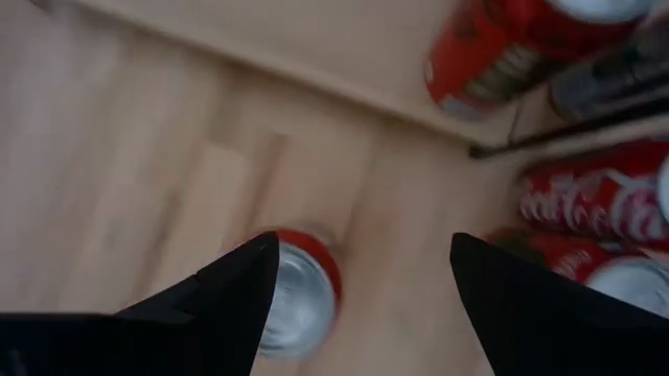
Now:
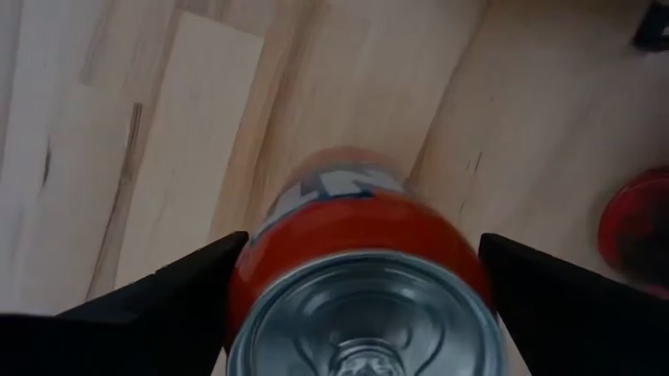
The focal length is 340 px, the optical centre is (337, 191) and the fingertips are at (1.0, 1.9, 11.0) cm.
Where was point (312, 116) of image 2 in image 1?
[278, 206]
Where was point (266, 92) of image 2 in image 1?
[250, 193]
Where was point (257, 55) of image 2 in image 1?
[245, 170]
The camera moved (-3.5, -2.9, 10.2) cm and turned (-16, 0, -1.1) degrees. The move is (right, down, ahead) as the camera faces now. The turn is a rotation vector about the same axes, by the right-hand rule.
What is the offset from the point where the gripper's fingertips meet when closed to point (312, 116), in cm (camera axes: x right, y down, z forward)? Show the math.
In image 1: (278, 206)
Lens distortion: small
Without the rotation = (278, 206) rotated by (16, 0, 1.1) degrees = (277, 108)
Parallax in x = 277 - 312 = -35 px
Pixels from centre = 277 - 337 = -60 px
Depth = (focal length × move right - pixels from centre × move ahead) / parallax = (340 × (-3.5) - (-60) × 10.2) / (-35) = (-1190 - (-612)) / (-35) = -578 / (-35) = 16.5 cm
Right of the camera = (x - centre x) × depth / focal length = (312 - 337) × 16.5 / 340 = -1.2 cm
Down from the camera = (y - centre y) × depth / focal length = (116 - 191) × 16.5 / 340 = -3.6 cm
From the fingertips = (right, down, depth) - fingertips = (-1.2, -3.6, 16.5) - (1.0, 1.9, 11.0) = (-2.2, -5.5, 5.5) cm
Between the fingers? no
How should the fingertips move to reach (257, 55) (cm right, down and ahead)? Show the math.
In image 1: (245, 170)
Lens distortion: small, but there's too little parallax to triangulate reliably
Depth by eye ≈ 16.6 cm
Right of the camera = (x - centre x) × depth / focal length = (257 - 337) × 16.6 / 340 = -3.9 cm
Down from the camera = (y - centre y) × depth / focal length = (55 - 191) × 16.6 / 340 = -6.6 cm
From the fingertips = (right, down, depth) - fingertips = (-3.9, -6.6, 16.6) - (1.0, 1.9, 11.0) = (-4.9, -8.5, 5.6) cm
Between the fingers? no
